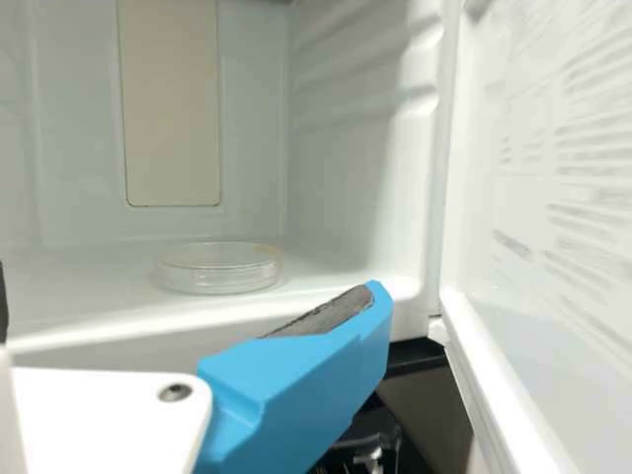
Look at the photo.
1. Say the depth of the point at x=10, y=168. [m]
0.433 m.
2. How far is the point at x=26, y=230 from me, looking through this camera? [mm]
449 mm.
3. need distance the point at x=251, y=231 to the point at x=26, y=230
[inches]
9.1 in.
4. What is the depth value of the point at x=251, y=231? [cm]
54.1 cm.
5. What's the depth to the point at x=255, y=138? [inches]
20.5 in.
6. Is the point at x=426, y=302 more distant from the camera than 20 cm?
Yes.
